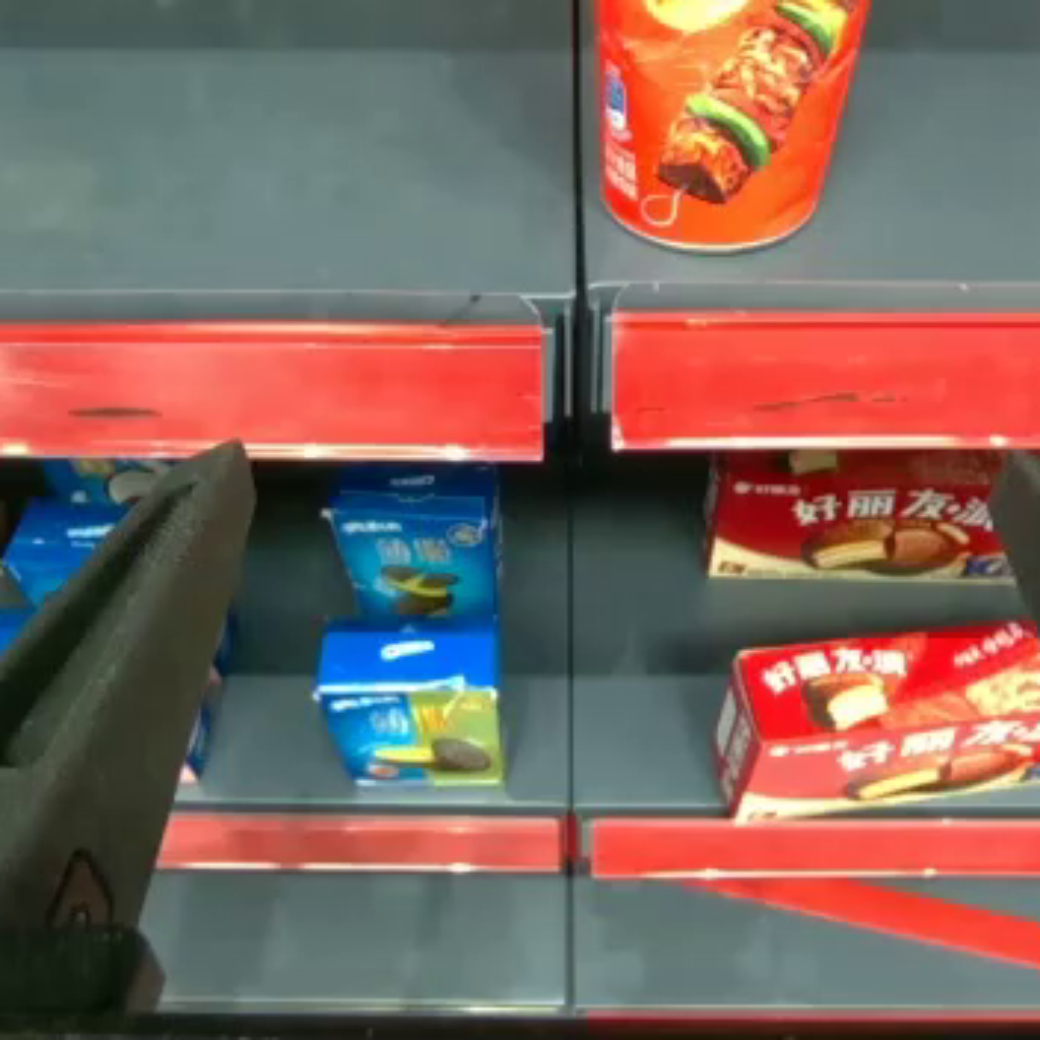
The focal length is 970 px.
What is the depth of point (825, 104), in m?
0.29
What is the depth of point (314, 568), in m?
0.66
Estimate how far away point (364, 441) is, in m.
0.32
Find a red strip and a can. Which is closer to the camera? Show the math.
Red strip: at (639, 846), depth ≈ 58.8 cm
Can: at (725, 48), depth ≈ 27.3 cm
Compare the depths: 27.3 < 58.8
Closer to the camera: can
